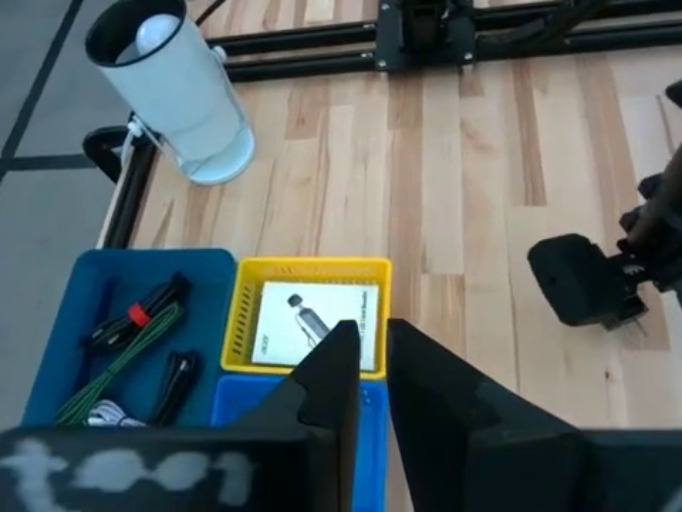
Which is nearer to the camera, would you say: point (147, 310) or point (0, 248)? point (147, 310)
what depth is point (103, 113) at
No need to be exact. roughly 195 cm
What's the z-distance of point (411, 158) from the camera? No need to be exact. roughly 55 cm
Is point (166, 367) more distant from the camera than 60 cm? no
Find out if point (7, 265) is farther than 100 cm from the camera yes
